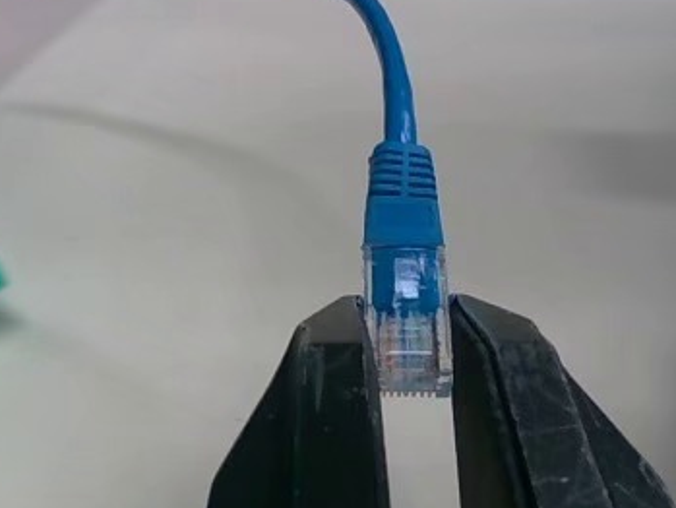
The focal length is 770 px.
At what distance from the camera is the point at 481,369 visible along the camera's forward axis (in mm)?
77

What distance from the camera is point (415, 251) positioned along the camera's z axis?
0.350ft

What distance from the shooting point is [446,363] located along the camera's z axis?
0.094 metres

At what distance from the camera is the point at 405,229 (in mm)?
109

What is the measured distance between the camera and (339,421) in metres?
0.069

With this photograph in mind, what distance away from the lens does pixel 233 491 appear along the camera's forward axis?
6.6 centimetres

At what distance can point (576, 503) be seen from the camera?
6.2 centimetres
